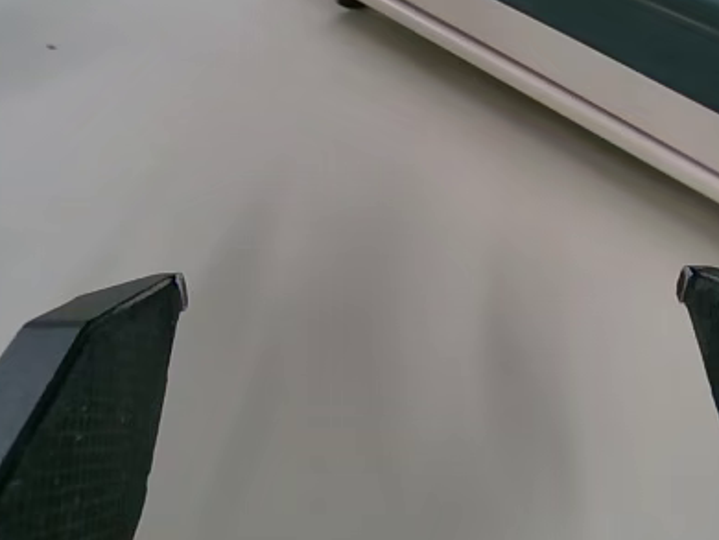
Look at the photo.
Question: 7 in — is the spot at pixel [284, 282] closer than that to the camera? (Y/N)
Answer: N.

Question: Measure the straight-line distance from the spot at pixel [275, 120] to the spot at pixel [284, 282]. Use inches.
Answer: 3.6 in.

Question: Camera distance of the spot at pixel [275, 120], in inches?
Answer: 11.0 in.

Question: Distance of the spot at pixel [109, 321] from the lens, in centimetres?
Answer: 8.0 cm.

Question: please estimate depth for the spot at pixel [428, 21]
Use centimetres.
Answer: 28.8 cm.

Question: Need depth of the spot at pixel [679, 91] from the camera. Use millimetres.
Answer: 218 mm.

